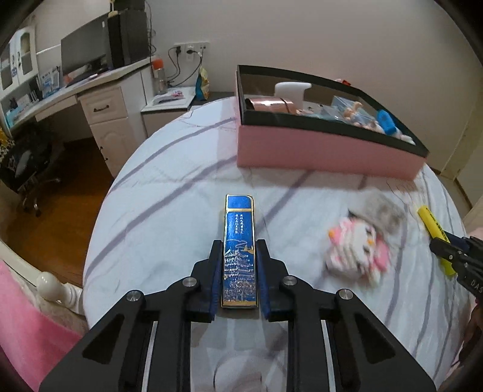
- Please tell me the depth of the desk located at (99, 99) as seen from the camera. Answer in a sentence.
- The desk located at (99, 99) sits 0.664m from the camera.
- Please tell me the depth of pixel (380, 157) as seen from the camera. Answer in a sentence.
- Pixel (380, 157) sits 0.165m from the camera.
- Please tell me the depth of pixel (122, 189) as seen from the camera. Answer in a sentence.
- Pixel (122, 189) sits 0.151m from the camera.
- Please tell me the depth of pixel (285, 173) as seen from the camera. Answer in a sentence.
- Pixel (285, 173) sits 0.175m from the camera.
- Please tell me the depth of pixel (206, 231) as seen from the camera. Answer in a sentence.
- Pixel (206, 231) sits 0.128m from the camera.
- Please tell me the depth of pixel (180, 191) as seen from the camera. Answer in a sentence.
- Pixel (180, 191) sits 0.151m from the camera.
